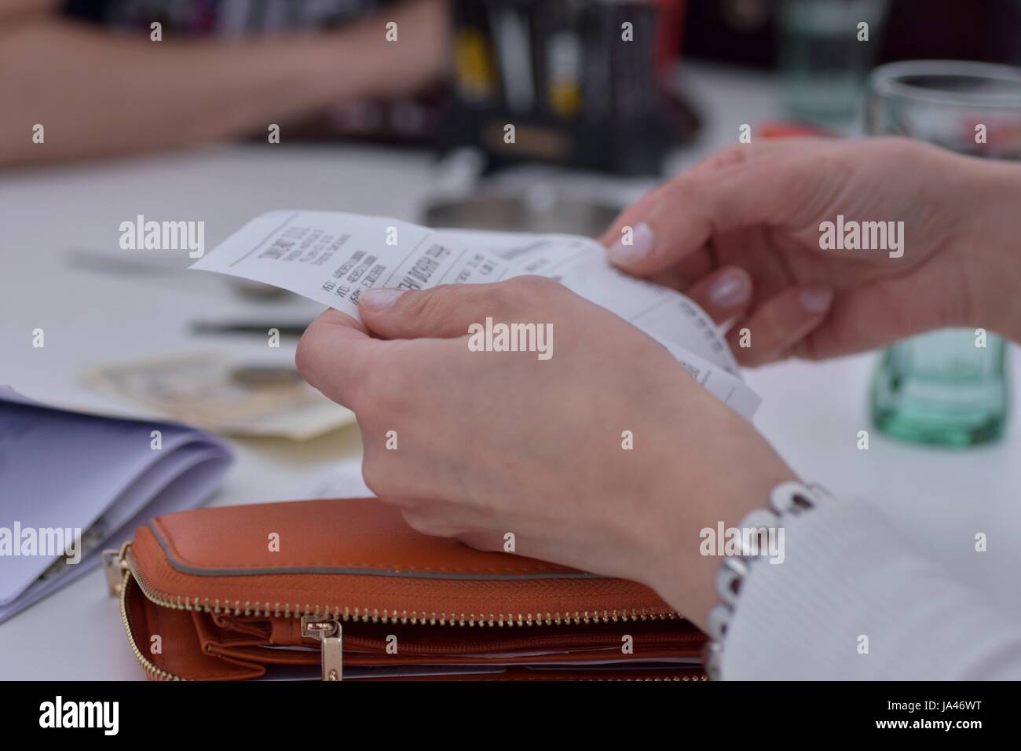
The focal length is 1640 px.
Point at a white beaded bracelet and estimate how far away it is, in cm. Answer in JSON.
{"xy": [745, 558], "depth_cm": 42.7}
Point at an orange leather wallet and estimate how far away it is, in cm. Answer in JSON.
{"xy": [374, 605], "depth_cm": 45.7}
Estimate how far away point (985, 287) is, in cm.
61.1
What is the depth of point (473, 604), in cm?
45.9
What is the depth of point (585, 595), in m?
0.462
